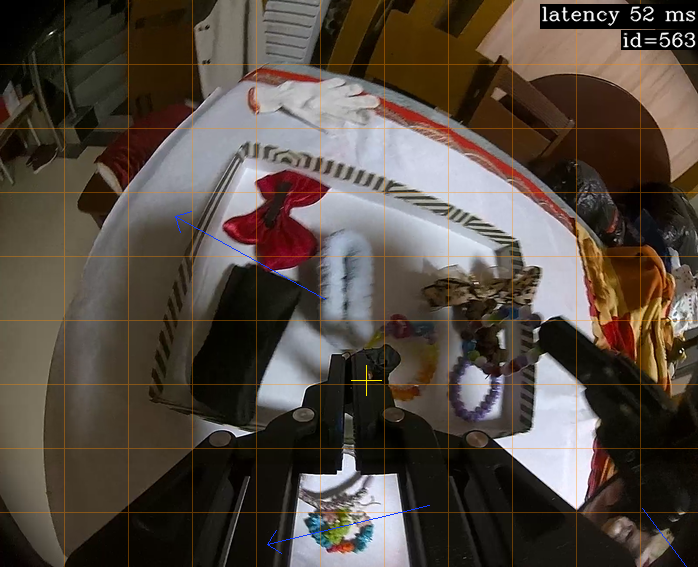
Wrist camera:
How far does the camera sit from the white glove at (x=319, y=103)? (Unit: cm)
about 30.2 cm
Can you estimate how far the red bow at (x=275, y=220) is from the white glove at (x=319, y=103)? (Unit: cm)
about 22.8 cm
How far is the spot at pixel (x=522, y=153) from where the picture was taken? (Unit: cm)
about 73.1 cm
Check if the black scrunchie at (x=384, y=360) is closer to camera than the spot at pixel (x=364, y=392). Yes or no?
no
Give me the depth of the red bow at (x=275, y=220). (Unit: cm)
about 20.4 cm
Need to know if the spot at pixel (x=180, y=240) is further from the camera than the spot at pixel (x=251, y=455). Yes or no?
yes
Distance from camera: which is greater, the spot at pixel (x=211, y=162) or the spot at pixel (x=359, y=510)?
the spot at pixel (x=211, y=162)
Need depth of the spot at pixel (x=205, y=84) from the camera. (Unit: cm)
about 53.9 cm
